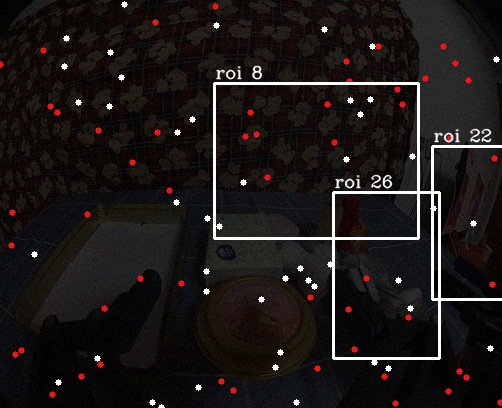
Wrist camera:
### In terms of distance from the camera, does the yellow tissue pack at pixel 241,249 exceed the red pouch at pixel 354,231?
No.

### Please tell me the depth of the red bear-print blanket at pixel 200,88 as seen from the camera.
~405 millimetres.

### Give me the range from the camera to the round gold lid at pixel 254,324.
~148 millimetres.

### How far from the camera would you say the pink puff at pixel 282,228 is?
~341 millimetres.

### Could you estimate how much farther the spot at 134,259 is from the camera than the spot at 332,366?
~112 millimetres.

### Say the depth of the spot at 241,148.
~508 millimetres.

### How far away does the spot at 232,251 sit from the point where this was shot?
~237 millimetres.

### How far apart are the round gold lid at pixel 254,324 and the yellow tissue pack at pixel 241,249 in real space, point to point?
~106 millimetres.

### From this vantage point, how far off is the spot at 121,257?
~254 millimetres.

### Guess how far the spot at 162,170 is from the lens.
~485 millimetres.

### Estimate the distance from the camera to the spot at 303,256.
~251 millimetres.

